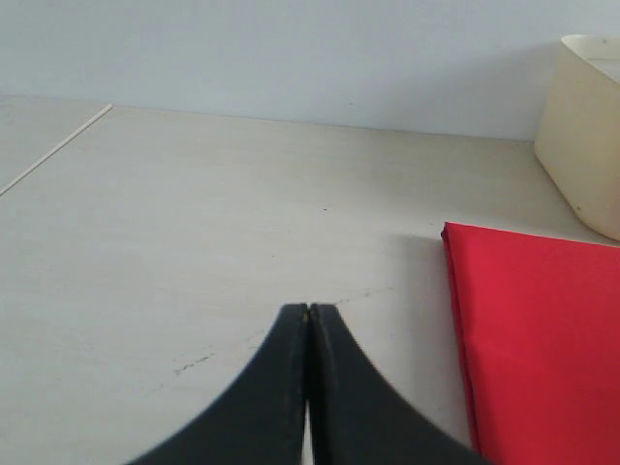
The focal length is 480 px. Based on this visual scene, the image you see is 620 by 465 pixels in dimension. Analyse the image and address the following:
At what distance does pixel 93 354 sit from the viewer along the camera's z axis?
0.318m

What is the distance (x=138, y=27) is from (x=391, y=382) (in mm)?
522

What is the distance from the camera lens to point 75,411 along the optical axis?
28.3cm

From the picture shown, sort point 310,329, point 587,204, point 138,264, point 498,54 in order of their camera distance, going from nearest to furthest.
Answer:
1. point 310,329
2. point 138,264
3. point 587,204
4. point 498,54

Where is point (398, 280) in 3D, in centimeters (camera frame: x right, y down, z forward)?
(7.3, 5.6, 38.6)

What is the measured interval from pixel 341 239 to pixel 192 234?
0.134 metres

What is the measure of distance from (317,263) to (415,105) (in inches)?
11.92

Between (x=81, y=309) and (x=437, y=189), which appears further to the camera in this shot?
(x=437, y=189)

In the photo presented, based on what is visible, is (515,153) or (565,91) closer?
(565,91)

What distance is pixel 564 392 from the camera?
0.279 m

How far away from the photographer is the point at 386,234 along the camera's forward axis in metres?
0.439

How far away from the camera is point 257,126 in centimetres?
63.0

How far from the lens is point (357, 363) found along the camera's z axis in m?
0.088

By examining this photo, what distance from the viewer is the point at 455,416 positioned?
11.34 inches

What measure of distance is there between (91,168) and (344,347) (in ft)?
1.632

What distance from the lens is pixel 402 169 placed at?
21.50 inches

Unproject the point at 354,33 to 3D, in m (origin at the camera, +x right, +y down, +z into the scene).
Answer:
(0.054, -0.211, 0.569)

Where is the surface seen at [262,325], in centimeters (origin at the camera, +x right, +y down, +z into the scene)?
(-3.3, 8.2, 34.3)

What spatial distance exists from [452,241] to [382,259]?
6.0cm

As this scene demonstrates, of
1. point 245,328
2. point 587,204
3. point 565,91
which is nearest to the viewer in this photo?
point 245,328

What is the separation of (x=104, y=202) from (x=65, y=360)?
19.1cm

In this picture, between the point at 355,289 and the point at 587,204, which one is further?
the point at 587,204

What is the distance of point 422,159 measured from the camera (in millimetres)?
566
